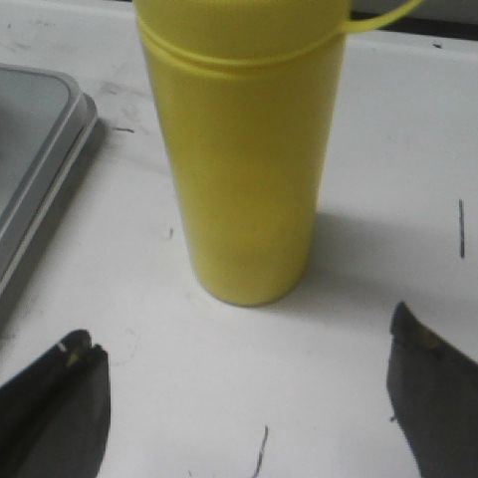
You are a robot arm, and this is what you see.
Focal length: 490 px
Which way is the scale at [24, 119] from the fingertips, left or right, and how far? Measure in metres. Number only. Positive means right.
-0.120
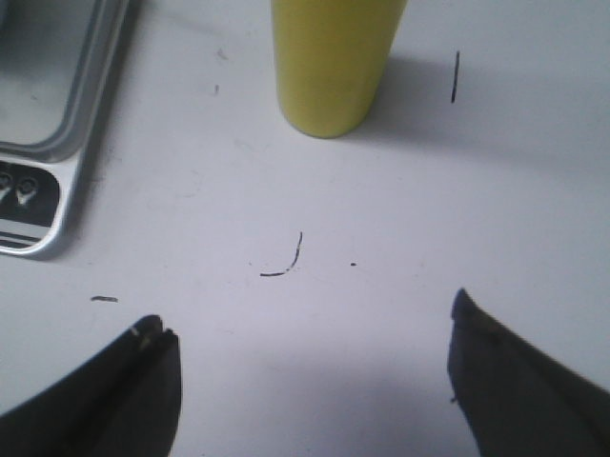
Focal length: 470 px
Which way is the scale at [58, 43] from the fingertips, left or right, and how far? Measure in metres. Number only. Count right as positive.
-0.144
